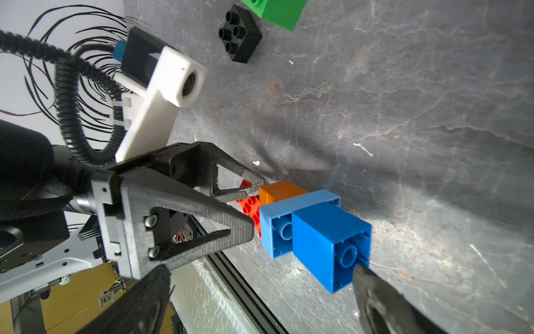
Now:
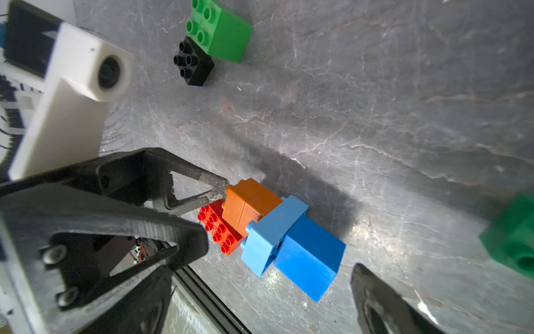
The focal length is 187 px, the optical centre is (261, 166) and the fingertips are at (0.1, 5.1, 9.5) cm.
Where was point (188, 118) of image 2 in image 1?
[229, 99]
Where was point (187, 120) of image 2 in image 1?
[228, 102]
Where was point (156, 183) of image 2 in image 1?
[205, 173]
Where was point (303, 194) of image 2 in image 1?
[367, 187]
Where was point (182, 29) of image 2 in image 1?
[227, 0]
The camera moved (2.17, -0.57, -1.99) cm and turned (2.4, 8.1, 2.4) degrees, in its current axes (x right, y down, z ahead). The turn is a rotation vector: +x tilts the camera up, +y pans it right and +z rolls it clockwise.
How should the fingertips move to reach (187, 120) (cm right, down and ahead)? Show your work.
Same point in image 1: (228, 102)
Lens distortion: small
With the camera's turn undone = (228, 102) rotated by (-2.4, -8.1, -2.4) degrees = (198, 110)
Parallax in x = 198 - 187 = 11 px
Pixels from centre = 198 - 261 = -63 px
Depth = (focal length * move right - pixels from centre * move ahead) / parallax = (187 * 2.17 - (-63) * (-1.99)) / 11 = (405.79 - 125.37) / 11 = 280.42 / 11 = 25.5 cm
Right of the camera ~ -10.1 cm
Down from the camera ~ -5.8 cm
From the fingertips = (right, down, depth) - fingertips = (-10.1, -5.8, 25.5) - (0.1, 5.1, 9.5) = (-10.2, -10.9, 16.0) cm
If I closed now, would that point be between the fingertips? no
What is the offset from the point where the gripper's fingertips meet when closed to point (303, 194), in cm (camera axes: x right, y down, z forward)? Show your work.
Same point in image 1: (367, 187)
Lens distortion: small
With the camera's turn undone = (367, 187) rotated by (-2.4, -8.1, -2.4) degrees = (336, 190)
Parallax in x = 336 - 303 = 33 px
Pixels from centre = 336 - 261 = 75 px
Depth = (focal length * move right - pixels from centre * move ahead) / parallax = (187 * 2.17 - 75 * (-1.99)) / 33 = (405.79 - (-149.25)) / 33 = 555.04 / 33 = 16.8 cm
Right of the camera ~ 3.8 cm
Down from the camera ~ 2.3 cm
From the fingertips = (right, down, depth) - fingertips = (3.8, 2.3, 16.8) - (0.1, 5.1, 9.5) = (3.7, -2.8, 7.3) cm
If I closed now, would that point be between the fingertips? no
